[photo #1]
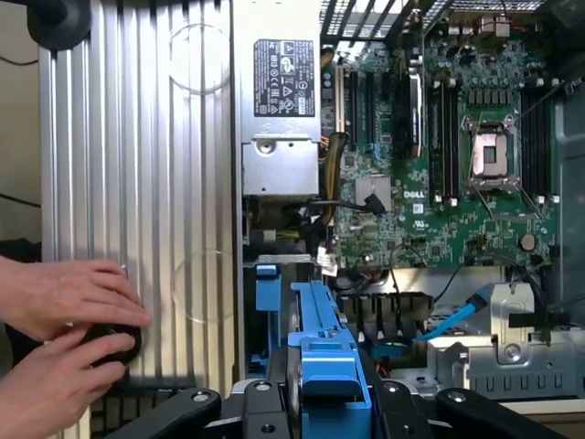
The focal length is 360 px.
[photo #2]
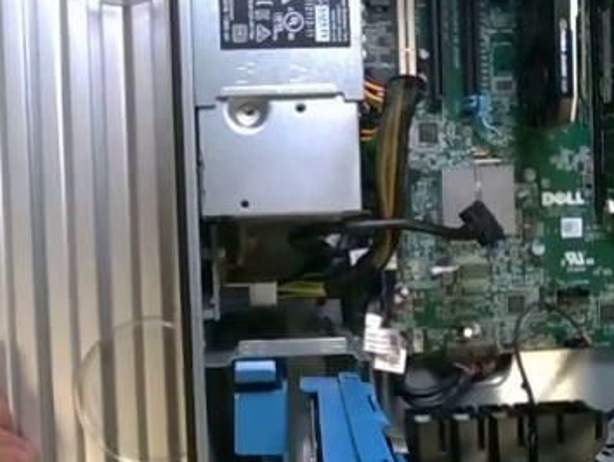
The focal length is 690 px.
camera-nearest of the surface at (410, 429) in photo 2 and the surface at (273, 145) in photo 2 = The surface at (273, 145) in photo 2.
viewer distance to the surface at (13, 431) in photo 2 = 42.1 centimetres.
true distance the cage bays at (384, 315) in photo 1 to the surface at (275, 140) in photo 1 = 21.5 centimetres.
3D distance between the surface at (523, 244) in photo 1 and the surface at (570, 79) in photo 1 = 21.3 centimetres.
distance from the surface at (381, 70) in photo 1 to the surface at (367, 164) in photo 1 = 11.9 centimetres.
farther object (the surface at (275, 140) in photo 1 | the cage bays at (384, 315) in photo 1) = The cage bays at (384, 315) in photo 1.
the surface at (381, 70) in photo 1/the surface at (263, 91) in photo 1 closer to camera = The surface at (263, 91) in photo 1.
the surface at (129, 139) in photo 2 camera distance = 43.6 centimetres.
